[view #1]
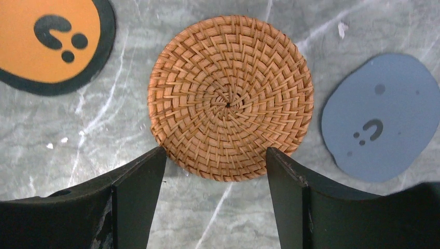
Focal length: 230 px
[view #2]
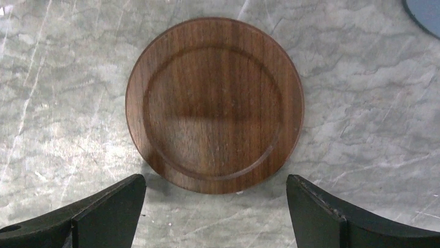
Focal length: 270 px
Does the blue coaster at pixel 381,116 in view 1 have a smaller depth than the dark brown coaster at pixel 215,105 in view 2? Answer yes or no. No
